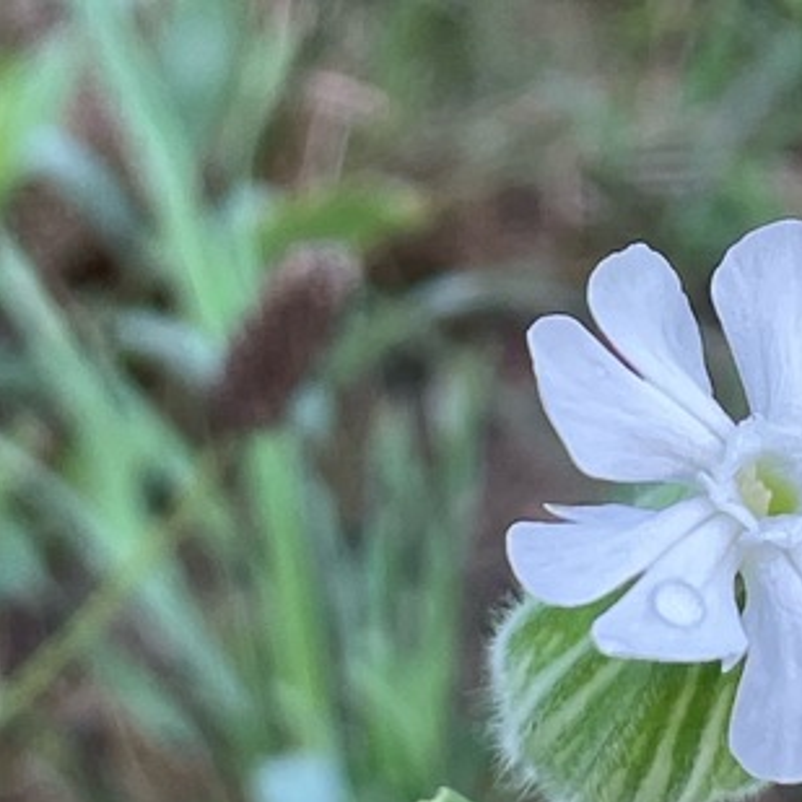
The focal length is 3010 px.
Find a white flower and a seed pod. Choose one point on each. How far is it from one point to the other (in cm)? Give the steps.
White flower: at (787, 491), depth ≈ 13.6 cm
Seed pod: at (611, 725), depth ≈ 13.3 cm
Gap across the image ≈ 1.3 cm
Depth gap = 13.6 − 13.3 = 0.3 cm
Total distance = √(gap across the image² + depth gap²) = √(1.3² + 0.3²) = 1.3 cm
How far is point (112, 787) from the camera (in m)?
0.264
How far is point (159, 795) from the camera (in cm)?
26.1
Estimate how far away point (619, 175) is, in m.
0.295
